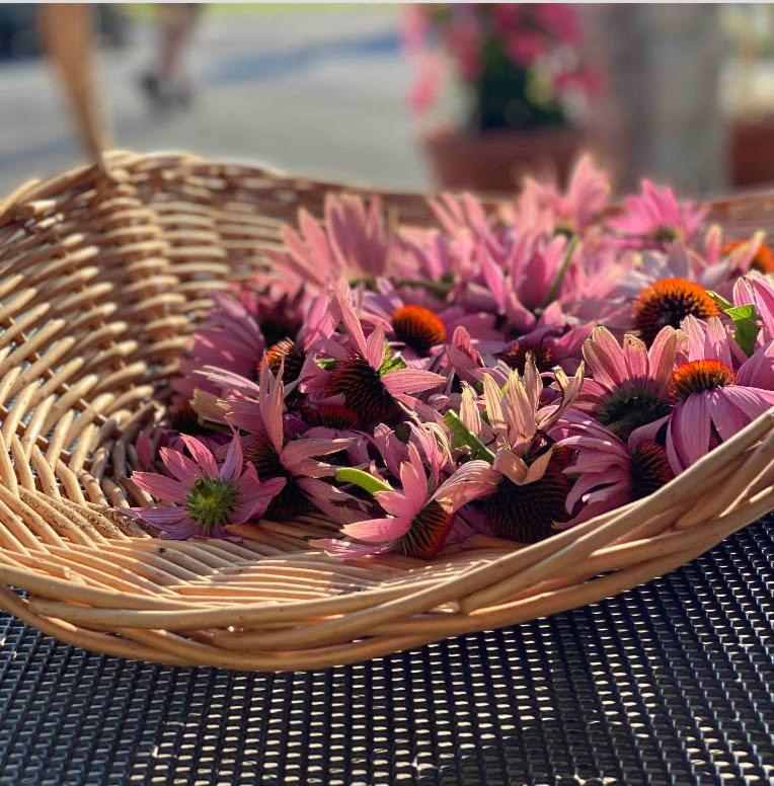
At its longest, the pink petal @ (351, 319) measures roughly 39 mm.
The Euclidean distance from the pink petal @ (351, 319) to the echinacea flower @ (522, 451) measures 95 mm.
